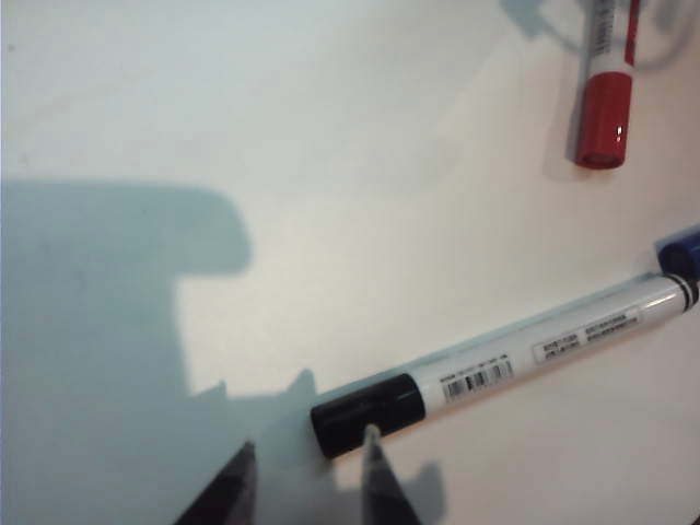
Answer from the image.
1. Does the black marker near (497, 370) lie closer than 10 cm to the tips of the claw?
A. No B. Yes
B
